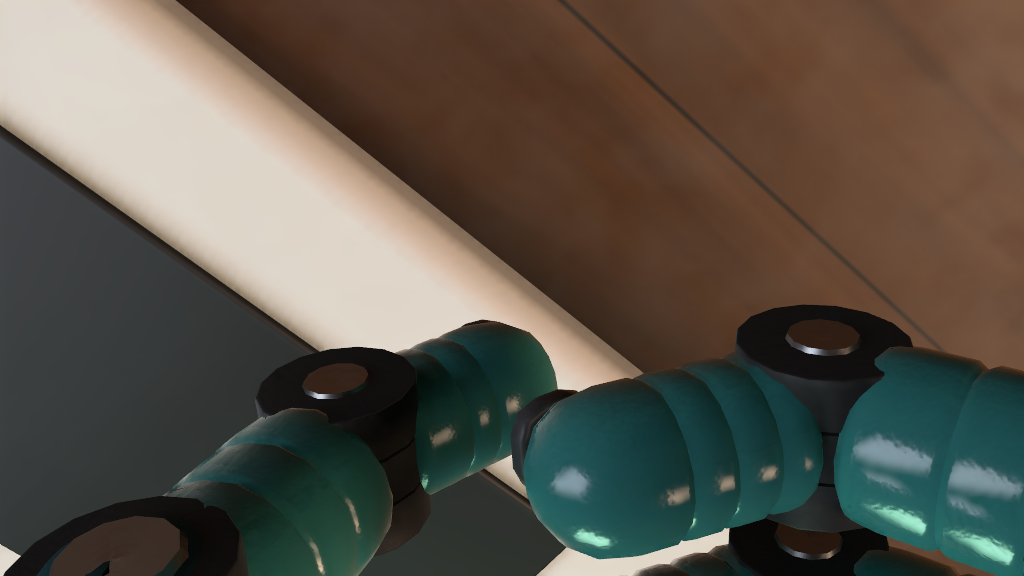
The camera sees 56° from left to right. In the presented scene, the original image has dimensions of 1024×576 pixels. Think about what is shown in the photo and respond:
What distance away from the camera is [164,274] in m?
0.27

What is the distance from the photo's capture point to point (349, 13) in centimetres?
28.1

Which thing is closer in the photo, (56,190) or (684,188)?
(56,190)

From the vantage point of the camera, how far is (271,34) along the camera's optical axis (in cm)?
28.2

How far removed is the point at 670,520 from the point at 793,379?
1.7 centimetres

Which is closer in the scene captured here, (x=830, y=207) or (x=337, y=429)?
(x=337, y=429)

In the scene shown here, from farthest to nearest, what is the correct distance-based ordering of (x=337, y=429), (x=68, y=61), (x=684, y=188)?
(x=684, y=188), (x=68, y=61), (x=337, y=429)

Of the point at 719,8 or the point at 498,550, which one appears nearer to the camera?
the point at 719,8

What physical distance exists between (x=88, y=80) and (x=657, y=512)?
22.4 centimetres

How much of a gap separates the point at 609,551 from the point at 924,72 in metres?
0.26

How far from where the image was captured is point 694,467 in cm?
8.0

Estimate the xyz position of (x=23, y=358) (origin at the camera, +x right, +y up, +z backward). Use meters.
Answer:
(-0.142, -0.021, -0.278)

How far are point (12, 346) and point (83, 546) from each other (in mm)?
223

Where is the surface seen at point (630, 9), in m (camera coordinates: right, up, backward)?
(0.035, 0.082, -0.283)

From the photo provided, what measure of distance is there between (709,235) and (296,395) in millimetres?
225

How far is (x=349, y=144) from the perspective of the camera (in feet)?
0.92

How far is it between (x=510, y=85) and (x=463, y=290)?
0.07 metres

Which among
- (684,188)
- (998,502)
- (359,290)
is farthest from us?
(684,188)

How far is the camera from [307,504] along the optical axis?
9.2 centimetres

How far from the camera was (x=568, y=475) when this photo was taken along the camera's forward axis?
0.261ft

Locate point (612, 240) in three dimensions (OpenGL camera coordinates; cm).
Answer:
(3.3, 1.5, -31.2)

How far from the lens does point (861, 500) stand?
8.3 centimetres

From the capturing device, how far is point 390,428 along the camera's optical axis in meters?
0.10
